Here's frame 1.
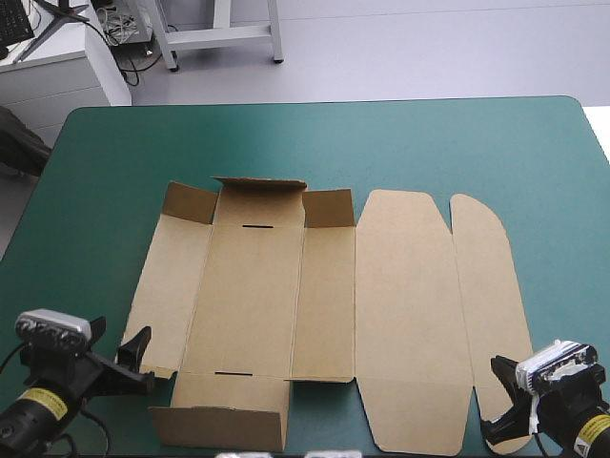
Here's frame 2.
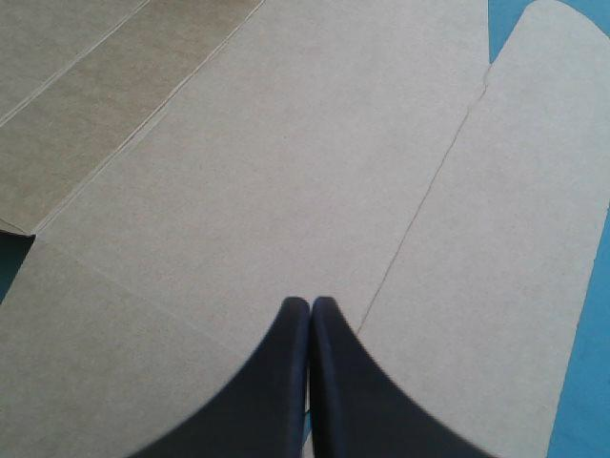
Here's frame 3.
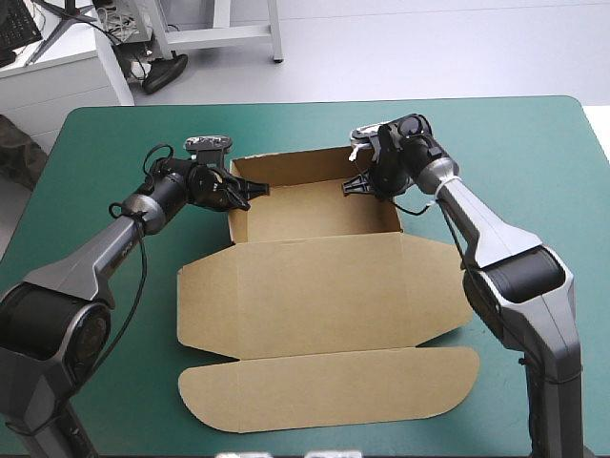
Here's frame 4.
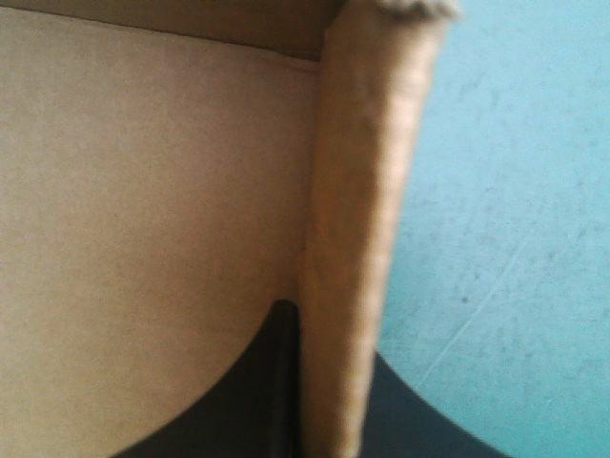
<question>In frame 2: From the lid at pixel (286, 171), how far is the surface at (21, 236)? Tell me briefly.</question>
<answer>Looks like 15.9 centimetres.</answer>
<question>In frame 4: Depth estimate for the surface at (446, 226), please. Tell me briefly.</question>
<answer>Looks like 15.3 centimetres.</answer>
